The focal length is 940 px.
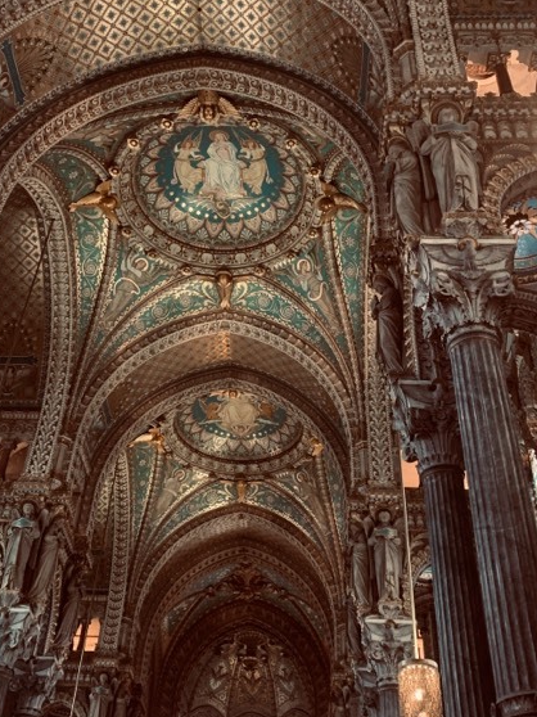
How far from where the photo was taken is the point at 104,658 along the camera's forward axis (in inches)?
825

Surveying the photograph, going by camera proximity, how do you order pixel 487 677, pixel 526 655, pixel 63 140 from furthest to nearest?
1. pixel 63 140
2. pixel 487 677
3. pixel 526 655

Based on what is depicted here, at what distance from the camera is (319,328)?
56.8 ft

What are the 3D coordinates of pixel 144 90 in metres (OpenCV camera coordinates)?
(-1.77, -3.83, 13.20)

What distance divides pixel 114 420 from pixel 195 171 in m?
5.60

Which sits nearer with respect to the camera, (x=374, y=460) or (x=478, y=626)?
(x=478, y=626)

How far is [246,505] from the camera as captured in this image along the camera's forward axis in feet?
77.9

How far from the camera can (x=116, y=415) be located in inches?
745

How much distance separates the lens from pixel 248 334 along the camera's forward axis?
18.3m

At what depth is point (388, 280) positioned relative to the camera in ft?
34.6

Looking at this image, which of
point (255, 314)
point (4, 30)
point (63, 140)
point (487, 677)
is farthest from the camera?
point (255, 314)

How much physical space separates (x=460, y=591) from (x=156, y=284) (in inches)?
417

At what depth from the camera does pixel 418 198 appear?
904cm

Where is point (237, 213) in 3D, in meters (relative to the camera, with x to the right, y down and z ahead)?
(-0.57, -2.60, 16.75)

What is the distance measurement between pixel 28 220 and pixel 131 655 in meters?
11.0

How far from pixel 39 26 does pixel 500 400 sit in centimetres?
841

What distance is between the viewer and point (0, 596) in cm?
1459

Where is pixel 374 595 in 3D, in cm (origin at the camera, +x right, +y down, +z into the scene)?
(171, 380, 1542)

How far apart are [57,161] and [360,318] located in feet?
19.2

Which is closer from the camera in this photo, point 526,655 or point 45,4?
point 526,655

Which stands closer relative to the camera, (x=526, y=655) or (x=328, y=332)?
(x=526, y=655)

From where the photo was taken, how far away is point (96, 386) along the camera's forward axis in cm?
1703

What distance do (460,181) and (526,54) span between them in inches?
99.3
